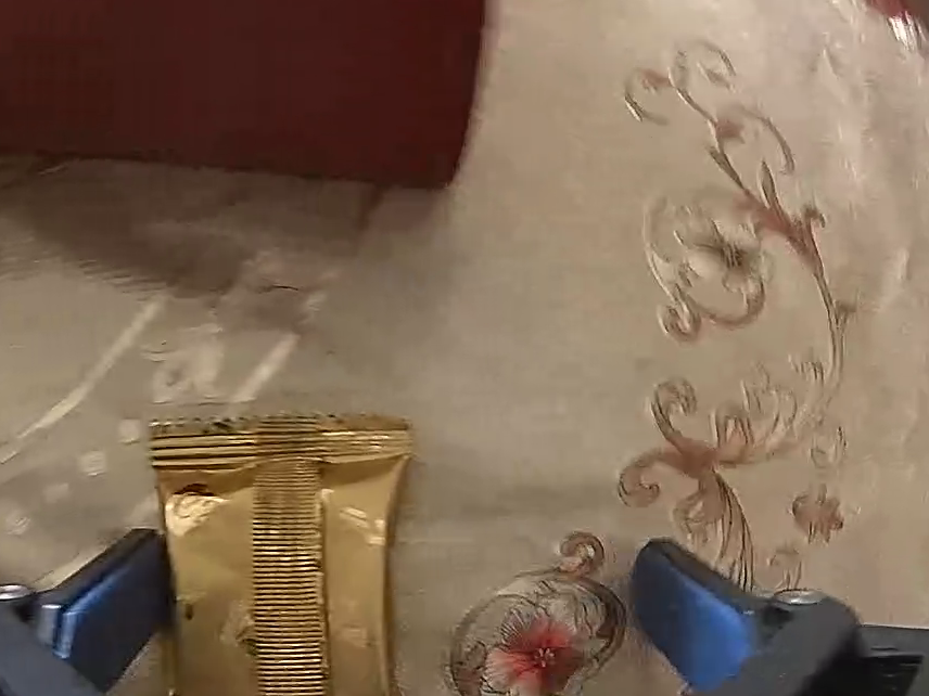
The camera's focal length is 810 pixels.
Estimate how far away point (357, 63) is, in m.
0.146
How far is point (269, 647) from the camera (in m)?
0.125
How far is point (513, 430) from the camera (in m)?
0.162
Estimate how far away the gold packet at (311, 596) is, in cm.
13.3
